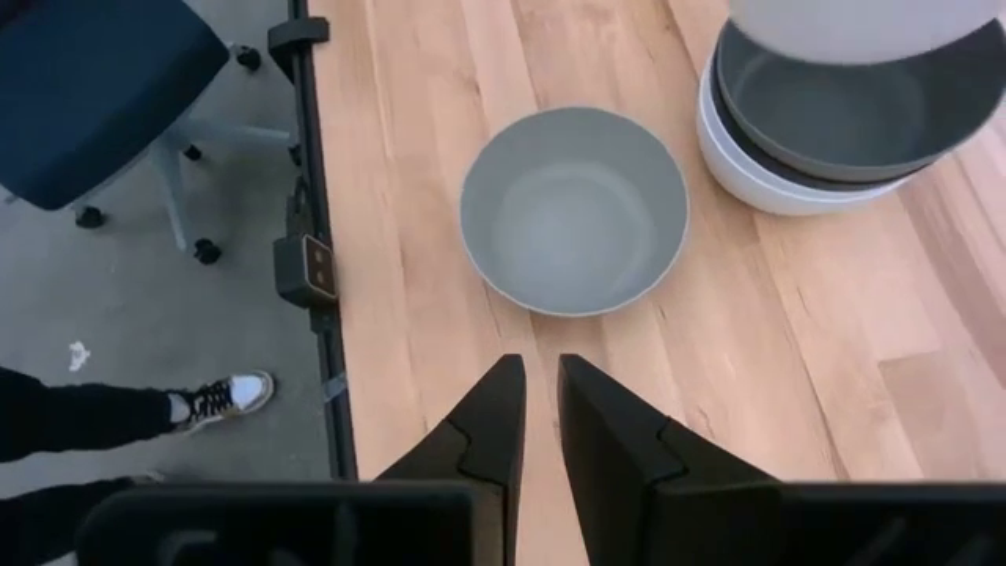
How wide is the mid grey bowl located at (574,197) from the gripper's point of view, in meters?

0.159 m.

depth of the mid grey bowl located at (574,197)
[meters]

0.412 m.

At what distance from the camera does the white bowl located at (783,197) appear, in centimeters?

32.9 cm.

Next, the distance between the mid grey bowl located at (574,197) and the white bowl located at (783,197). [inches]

5.9 in.

